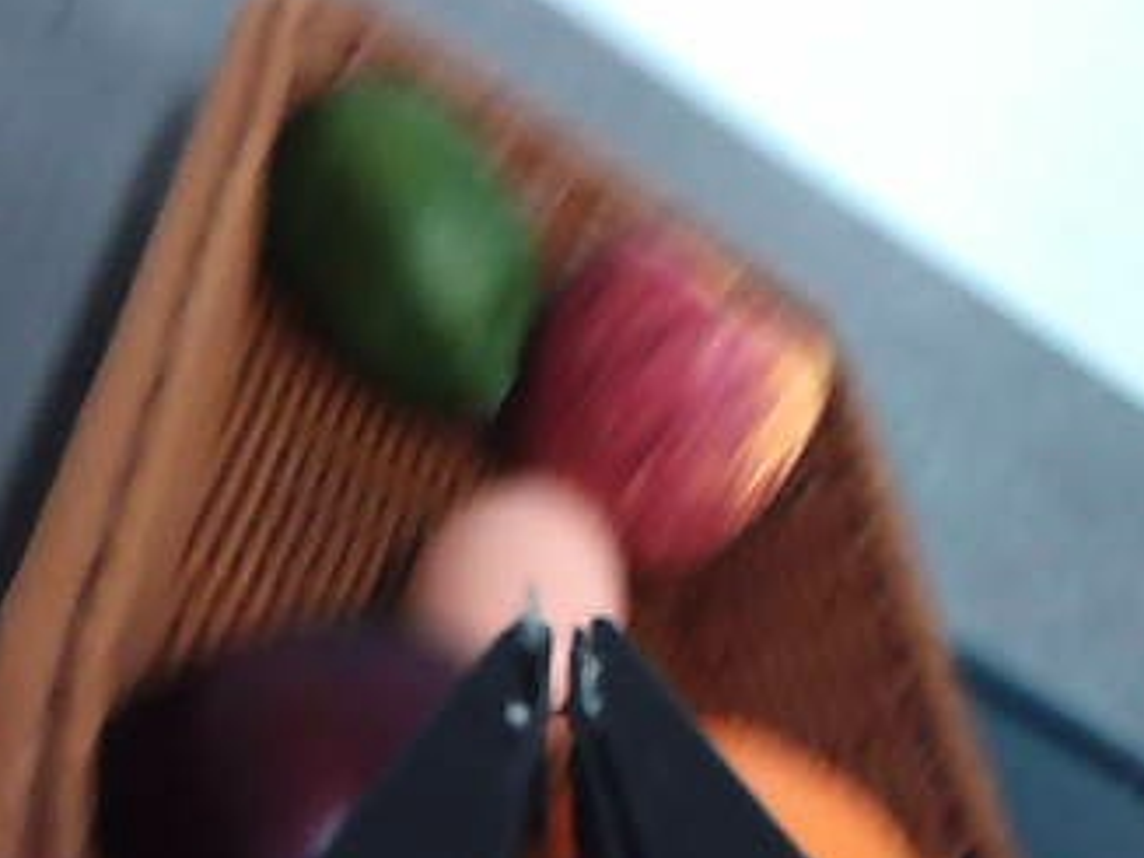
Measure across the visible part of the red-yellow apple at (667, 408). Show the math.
Physical size ≈ 6.8 cm
Opposite edges: (546, 317), (779, 492)
Size in the image = sqrt((779 - 546)^2 + (492 - 317)^2) = 291 px
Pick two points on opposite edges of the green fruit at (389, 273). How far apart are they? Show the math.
Physical size ≈ 5.9 cm
Opposite edges: (323, 339), (499, 164)
Size in the image = sqrt((499 - 323)^2 + (339 - 164)^2) = 248 px
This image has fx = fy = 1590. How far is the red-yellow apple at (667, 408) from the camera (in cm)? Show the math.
Depth = focal length * physical size / size in the image = 1590 * 6.8 / 291 = 37.2 cm
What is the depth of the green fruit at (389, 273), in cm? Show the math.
Depth = focal length * physical size / size in the image = 1590 * 5.9 / 248 = 37.8 cm
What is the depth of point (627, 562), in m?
0.373
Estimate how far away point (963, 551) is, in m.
0.574
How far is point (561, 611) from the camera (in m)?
0.298
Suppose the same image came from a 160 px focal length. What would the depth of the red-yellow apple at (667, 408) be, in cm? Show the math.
Depth = focal length * physical size / size in the image = 160 * 6.8 / 291 = 3.7 cm
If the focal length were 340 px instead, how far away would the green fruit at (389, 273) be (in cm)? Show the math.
Depth = focal length * physical size / size in the image = 340 * 5.9 / 248 = 8.1 cm
